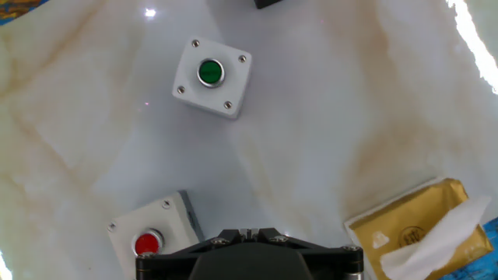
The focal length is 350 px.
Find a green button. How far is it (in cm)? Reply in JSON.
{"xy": [210, 72], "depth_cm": 36.7}
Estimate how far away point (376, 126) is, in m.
0.450
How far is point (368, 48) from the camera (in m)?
0.455
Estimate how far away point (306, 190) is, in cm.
44.7
